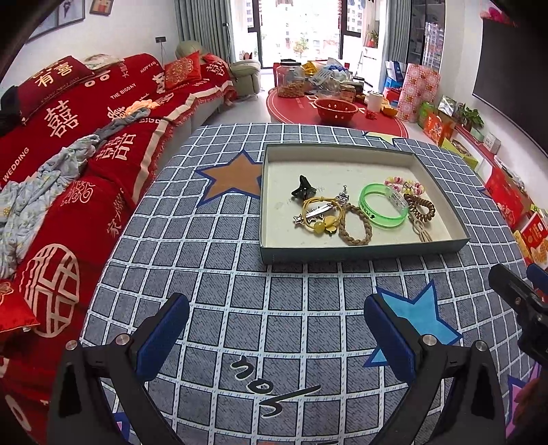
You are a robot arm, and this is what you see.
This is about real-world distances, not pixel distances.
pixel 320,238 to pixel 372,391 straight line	7.1 inches
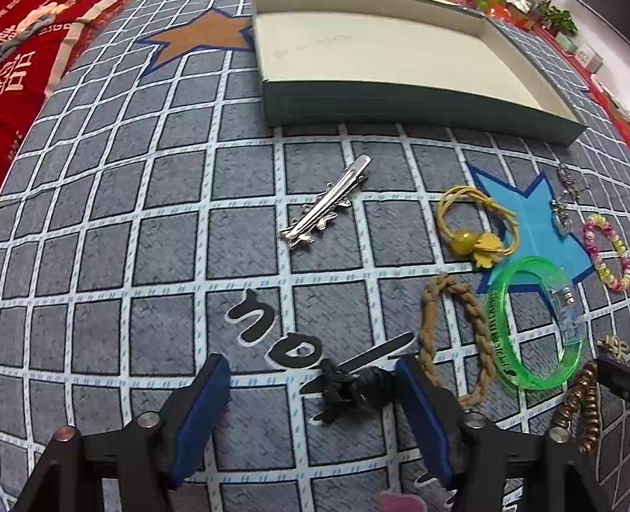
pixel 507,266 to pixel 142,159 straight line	8.6 inches
